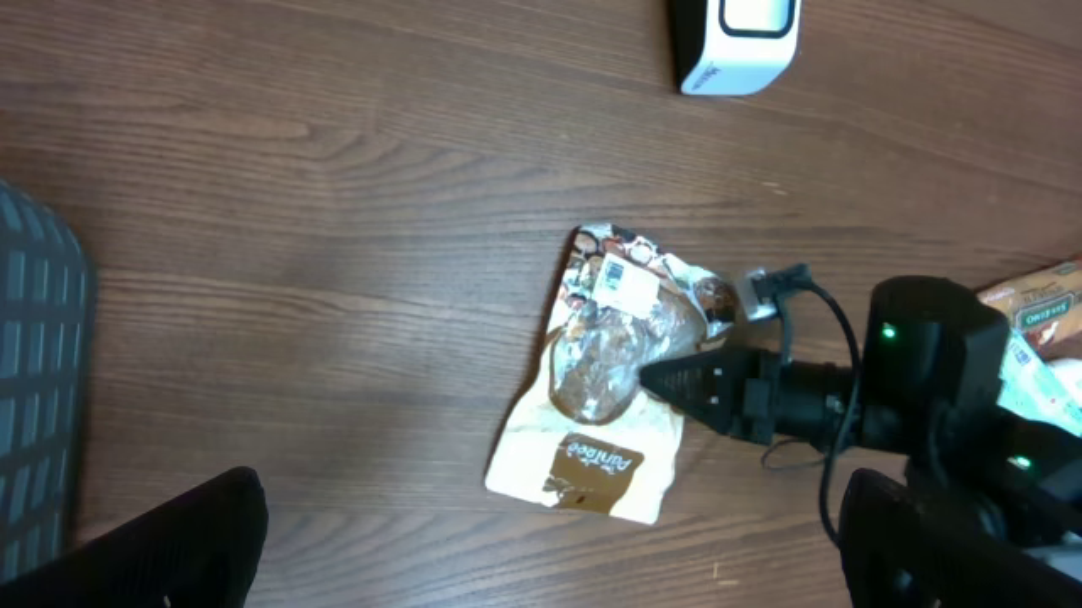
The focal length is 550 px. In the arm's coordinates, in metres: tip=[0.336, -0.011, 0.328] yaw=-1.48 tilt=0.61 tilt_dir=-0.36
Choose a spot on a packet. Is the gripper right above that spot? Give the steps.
Packet: at (584, 456)
Going straight down, the gripper lands at: (413, 382)
Offset right in the image ~ 0.140 m
Offset up in the image ~ -0.062 m
Image right, in the arm's axes = (cos(yaw), sin(yaw)) = (cos(-1.48), sin(-1.48)) = (0.091, -0.996)
Image up, in the arm's axes = (-sin(yaw), cos(yaw)) = (0.996, 0.091)
Move = offset right * image right + offset up * image up = 0.140 * (0.091, -0.996) + (-0.062) * (0.996, 0.091) = (-0.049, -0.145) m
Target = tip + move = (0.336, -0.011) + (-0.049, -0.145) = (0.287, -0.156) m
Length of the move = sqrt((-0.049)**2 + (-0.145)**2) = 0.153 m
Lined up (within 0.02 m)? 0.153 >= 0.02, so no
